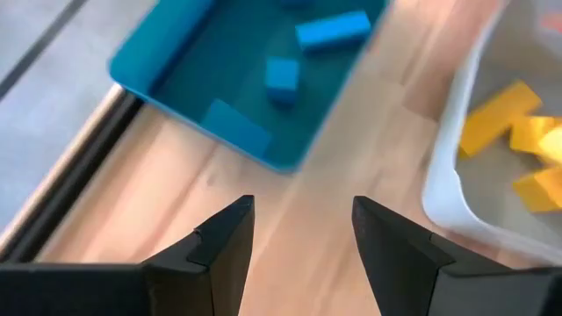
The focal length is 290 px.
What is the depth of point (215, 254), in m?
0.063
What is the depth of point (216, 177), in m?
0.275
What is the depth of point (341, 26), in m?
0.292
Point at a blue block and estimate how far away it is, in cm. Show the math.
Position in the image: (342, 30)
Edge pixels: (297, 37), (369, 25)
Size in pixels = √((369 - 297)² + (37 - 25)²) = 73 px
Actual size ≈ 7.5 cm
Depth = focal length × actual size / size in pixels = 290 × 7.5 / 73 = 29.8 cm
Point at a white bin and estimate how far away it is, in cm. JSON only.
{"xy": [525, 58], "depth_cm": 26.5}
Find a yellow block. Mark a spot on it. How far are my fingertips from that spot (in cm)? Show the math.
Where the fingertips would meet: at (309, 210), depth ≈ 11.0 cm
Yellow block: at (490, 119), depth ≈ 25.4 cm
Ahead = object depth - fingertip depth = 25.4 - 11.0 = 14.4 cm
Right of the fingertips ≈ 17.7 cm
Down from the fingertips ≈ -5.6 cm
Total distance = √(ahead² + right² + down²) = √(14.4² + 17.7² + (-5.6)²) = 23.5 cm
